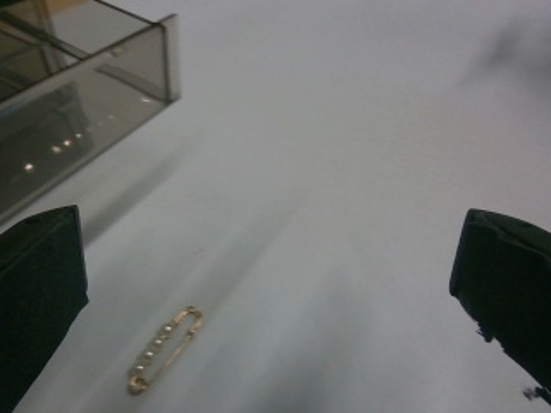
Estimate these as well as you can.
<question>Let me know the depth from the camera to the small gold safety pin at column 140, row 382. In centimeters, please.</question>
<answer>Somewhere near 13 cm.</answer>
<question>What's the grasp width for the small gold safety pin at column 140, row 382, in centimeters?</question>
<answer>It's about 1 cm across.</answer>
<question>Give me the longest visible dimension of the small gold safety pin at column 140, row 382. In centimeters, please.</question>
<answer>Roughly 4 cm at its longest.</answer>
